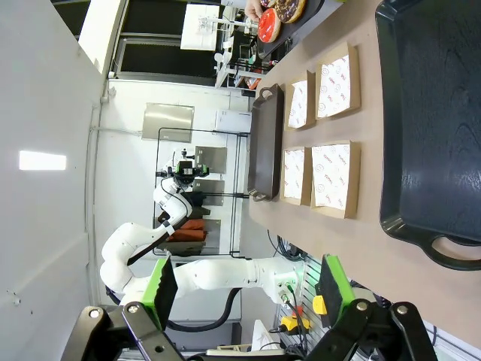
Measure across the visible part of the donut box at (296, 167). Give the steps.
True span ≈ 14.8 cm
Edge pixels: (294, 204), (298, 147)
Apparent span = √((298 − 294)² + (204 − 147)²) = 57 px
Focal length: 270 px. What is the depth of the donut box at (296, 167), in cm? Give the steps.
Depth = focal length × true span / apparent span = 270 × 14.8 / 57 = 70.1 cm
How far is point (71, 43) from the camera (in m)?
2.348
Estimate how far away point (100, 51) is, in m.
3.518
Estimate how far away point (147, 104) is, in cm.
408.0
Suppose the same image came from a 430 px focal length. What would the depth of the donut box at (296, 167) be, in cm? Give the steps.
Depth = focal length × true span / apparent span = 430 × 14.8 / 57 = 111.6 cm
